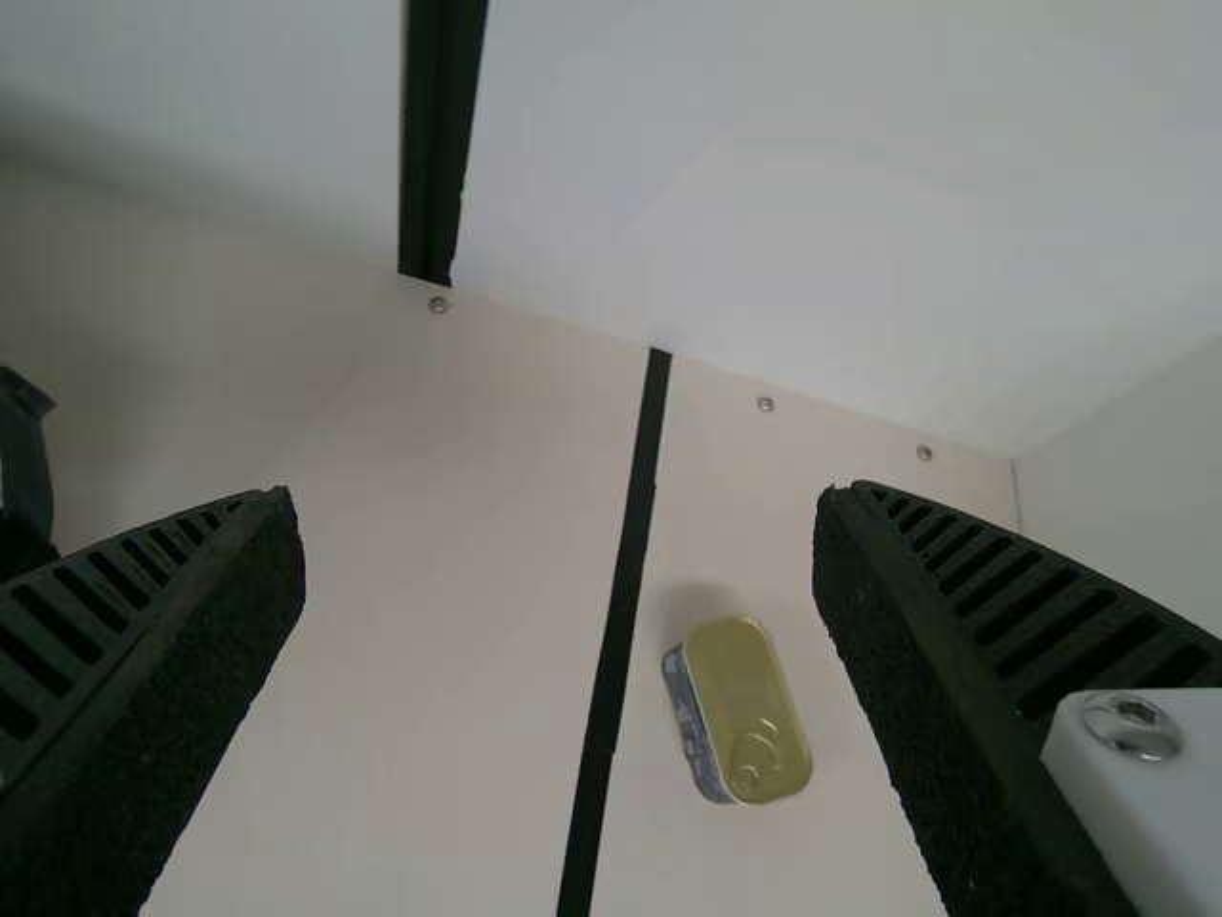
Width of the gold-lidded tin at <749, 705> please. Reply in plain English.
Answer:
6.6 centimeters wide.
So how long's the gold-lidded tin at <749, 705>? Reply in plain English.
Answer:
10.0 centimeters or so.
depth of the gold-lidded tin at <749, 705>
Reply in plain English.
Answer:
Depth: 41.9 centimeters.
